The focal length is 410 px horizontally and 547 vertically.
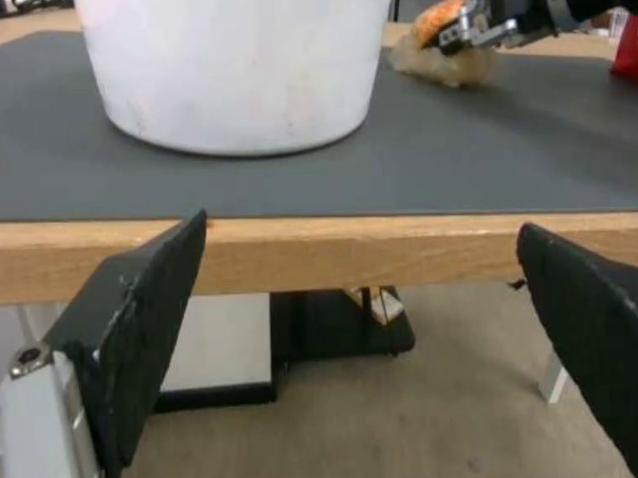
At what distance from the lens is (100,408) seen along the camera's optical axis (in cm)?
7.9

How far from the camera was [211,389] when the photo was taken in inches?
43.25

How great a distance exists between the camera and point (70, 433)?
0.067 meters

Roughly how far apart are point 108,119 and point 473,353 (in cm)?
122.5

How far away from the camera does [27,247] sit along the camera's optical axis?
0.189 meters

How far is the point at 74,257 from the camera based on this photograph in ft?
0.636

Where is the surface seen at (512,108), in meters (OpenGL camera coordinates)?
(0.184, 0.093, -0.375)

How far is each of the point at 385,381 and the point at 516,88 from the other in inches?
34.34

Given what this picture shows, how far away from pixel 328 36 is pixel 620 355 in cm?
19.3

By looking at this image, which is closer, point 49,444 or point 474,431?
point 49,444

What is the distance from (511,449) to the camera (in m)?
1.034

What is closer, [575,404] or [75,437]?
[75,437]

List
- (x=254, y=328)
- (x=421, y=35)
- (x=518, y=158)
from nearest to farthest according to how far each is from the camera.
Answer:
(x=518, y=158) → (x=421, y=35) → (x=254, y=328)

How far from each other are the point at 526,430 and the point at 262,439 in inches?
27.83

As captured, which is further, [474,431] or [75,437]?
[474,431]

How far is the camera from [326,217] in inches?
8.52

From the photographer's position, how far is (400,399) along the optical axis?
1138 millimetres

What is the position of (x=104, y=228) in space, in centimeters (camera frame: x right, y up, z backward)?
(-10.4, 0.4, -19.8)

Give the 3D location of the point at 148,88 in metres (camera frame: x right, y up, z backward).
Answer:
(-0.097, 0.065, -0.233)

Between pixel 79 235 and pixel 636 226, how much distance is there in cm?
30.4

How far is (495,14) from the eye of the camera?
1.136ft

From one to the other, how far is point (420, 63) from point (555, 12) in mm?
130

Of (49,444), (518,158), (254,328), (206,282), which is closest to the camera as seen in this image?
(49,444)
